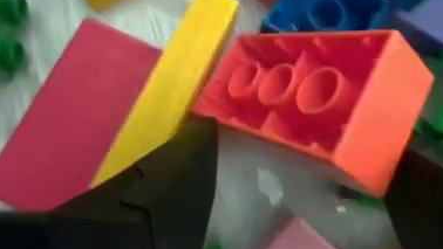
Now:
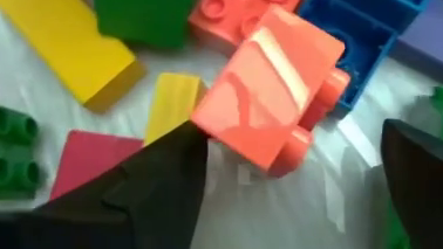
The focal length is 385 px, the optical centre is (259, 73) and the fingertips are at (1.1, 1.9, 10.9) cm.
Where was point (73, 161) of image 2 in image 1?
[77, 55]
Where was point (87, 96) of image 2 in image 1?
out of view
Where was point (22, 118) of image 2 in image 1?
out of view
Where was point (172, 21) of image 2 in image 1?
out of view
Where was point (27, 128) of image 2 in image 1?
[19, 6]
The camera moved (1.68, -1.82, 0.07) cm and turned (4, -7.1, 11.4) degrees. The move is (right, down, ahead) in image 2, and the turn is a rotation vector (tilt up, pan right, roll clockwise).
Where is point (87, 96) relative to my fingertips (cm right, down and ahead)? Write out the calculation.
In image 1: out of view, so can't triangulate
Estimated depth ≈ 13.3 cm
Right of the camera = (x − centre x) × depth / focal length = (87 − 259) × 13.3 / 385 = -5.9 cm
Down from the camera = (y − centre y) × depth / focal length = (96 − 73) × 13.3 / 385 = 0.8 cm
Offset = (right, down, depth) − fingertips = (-5.9, 0.8, 13.3) − (1.1, 1.9, 10.9) = (-7.0, -1.1, 2.4) cm
Would closing now pinch that exact spot? no
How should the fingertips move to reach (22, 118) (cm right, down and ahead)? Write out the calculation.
In image 1: out of view, so can't triangulate
Estimated depth ≈ 13.5 cm
Right of the camera = (x − centre x) × depth / focal length = (22 − 259) × 13.5 / 385 = -8.3 cm
Down from the camera = (y − centre y) × depth / focal length = (118 − 73) × 13.5 / 385 = 1.6 cm
Offset = (right, down, depth) − fingertips = (-8.3, 1.6, 13.5) − (1.1, 1.9, 10.9) = (-9.4, -0.3, 2.6) cm
Would closing now pinch that exact spot? no
